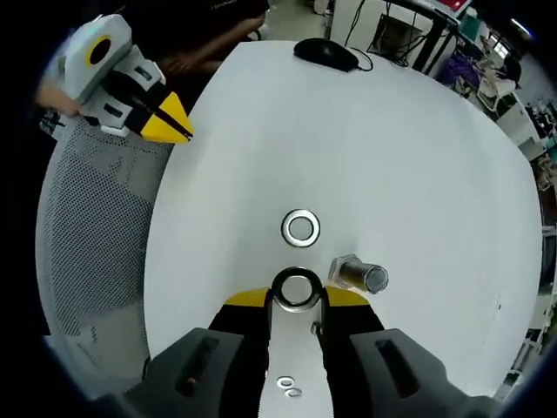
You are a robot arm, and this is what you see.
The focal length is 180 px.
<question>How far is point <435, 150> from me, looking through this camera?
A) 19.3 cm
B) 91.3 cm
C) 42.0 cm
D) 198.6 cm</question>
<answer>A) 19.3 cm</answer>
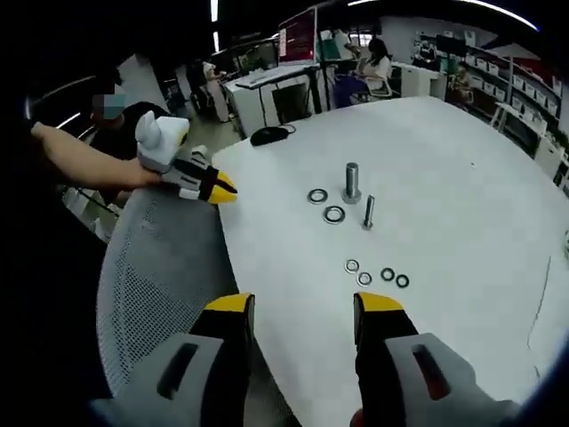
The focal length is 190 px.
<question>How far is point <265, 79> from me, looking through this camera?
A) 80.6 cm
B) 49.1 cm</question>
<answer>B) 49.1 cm</answer>
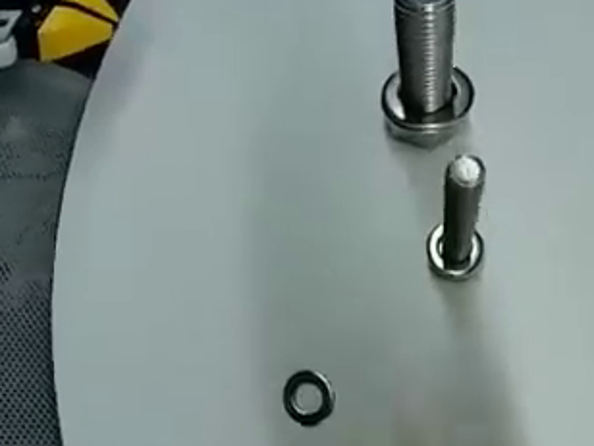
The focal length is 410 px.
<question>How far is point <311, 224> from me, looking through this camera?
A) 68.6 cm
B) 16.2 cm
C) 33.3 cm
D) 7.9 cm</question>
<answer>B) 16.2 cm</answer>
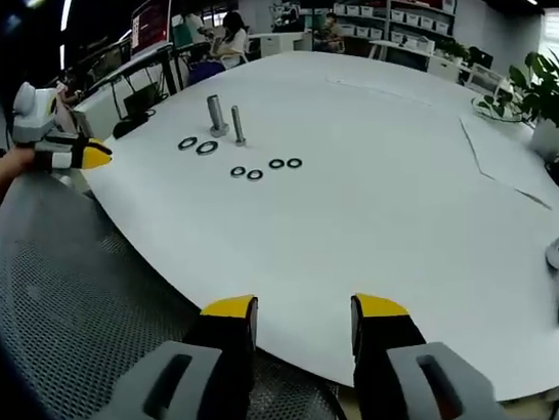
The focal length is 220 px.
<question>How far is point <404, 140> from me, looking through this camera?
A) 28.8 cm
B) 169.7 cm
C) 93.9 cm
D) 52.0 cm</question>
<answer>A) 28.8 cm</answer>
